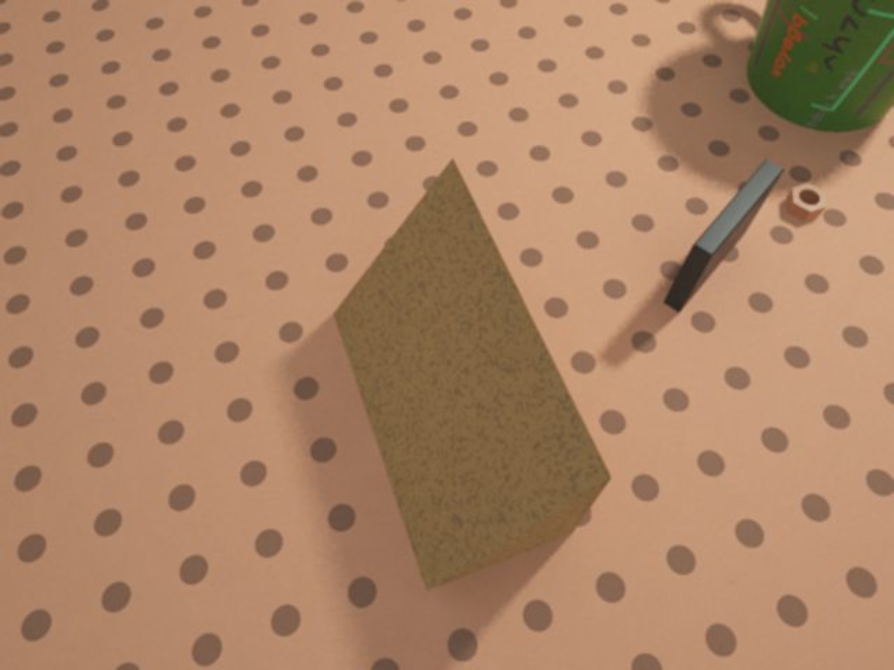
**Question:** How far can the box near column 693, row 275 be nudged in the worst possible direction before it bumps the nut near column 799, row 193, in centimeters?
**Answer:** 2.7

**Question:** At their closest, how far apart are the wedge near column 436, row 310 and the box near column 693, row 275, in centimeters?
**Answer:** 8.7

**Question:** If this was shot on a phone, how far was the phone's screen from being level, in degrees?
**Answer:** 28

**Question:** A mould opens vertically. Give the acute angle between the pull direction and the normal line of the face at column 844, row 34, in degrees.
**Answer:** 86

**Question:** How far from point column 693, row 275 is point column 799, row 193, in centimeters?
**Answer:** 10.0

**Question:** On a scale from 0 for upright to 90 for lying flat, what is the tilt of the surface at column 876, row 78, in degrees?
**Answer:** 5

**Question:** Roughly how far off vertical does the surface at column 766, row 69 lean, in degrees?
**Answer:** 6

